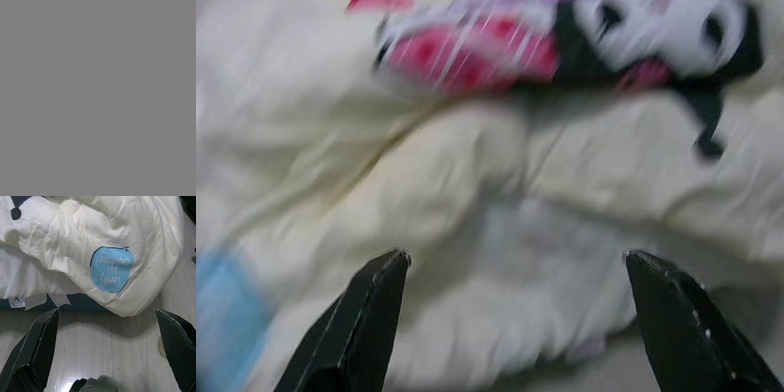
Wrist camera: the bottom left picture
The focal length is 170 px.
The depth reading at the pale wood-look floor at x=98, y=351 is 574 millimetres.
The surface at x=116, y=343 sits 589 millimetres from the camera.
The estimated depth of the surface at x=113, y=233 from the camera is 274 millimetres.
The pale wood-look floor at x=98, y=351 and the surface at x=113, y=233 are 425 millimetres apart.
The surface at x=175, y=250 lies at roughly 305 millimetres from the camera.
